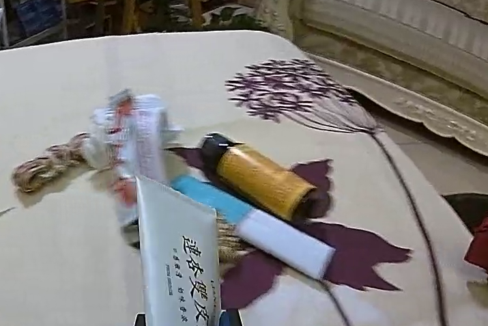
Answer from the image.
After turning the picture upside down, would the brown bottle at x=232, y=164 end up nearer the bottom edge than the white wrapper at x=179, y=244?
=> Yes
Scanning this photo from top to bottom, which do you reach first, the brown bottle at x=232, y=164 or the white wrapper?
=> The brown bottle
